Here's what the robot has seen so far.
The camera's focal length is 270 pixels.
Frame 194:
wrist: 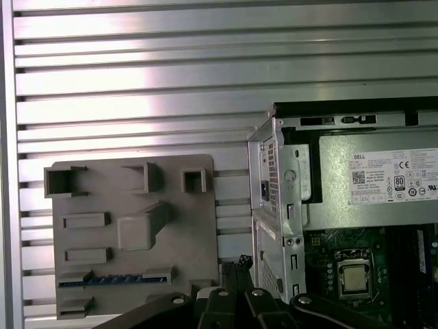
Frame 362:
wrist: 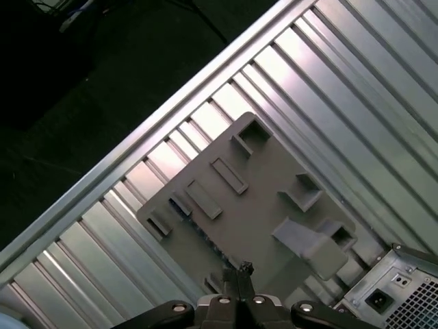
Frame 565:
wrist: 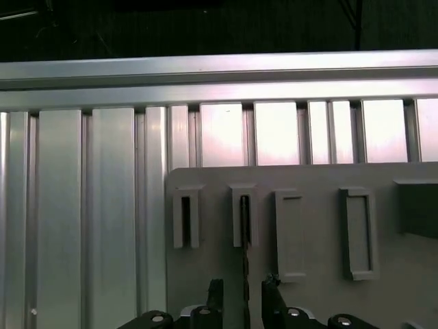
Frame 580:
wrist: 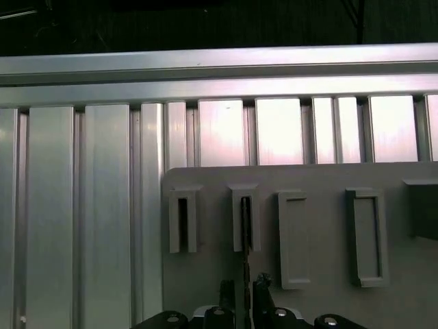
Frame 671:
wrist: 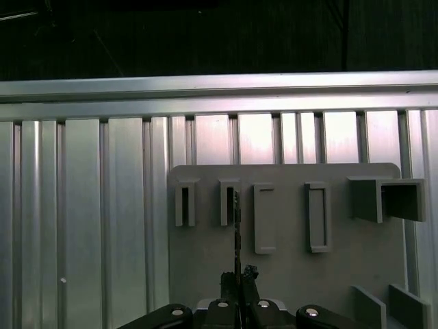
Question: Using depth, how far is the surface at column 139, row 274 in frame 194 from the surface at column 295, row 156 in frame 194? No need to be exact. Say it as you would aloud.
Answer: twenty-seven centimetres

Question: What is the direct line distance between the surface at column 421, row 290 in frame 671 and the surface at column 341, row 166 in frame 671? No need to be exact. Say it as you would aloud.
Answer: fourteen centimetres

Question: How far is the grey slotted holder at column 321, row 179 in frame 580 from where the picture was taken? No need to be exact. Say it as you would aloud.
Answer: eighteen centimetres

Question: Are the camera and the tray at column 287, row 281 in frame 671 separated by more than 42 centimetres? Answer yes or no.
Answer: no

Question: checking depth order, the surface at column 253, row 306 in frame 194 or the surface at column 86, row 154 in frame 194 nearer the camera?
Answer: the surface at column 253, row 306 in frame 194

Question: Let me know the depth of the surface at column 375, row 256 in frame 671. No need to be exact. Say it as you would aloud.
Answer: twenty-four centimetres

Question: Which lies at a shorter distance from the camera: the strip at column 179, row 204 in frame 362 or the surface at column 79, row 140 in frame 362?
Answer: the strip at column 179, row 204 in frame 362

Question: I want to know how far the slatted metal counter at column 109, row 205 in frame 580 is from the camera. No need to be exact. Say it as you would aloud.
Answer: eighteen centimetres

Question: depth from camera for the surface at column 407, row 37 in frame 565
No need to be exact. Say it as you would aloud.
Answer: one hundred three centimetres

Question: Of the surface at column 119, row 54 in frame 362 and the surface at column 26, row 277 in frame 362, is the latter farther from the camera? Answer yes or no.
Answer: no

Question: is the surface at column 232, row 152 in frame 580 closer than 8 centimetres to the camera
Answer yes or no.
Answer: no

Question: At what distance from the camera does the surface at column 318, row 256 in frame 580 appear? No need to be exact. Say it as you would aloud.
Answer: eighteen centimetres

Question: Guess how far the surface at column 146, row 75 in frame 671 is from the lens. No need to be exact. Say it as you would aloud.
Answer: one hundred five centimetres

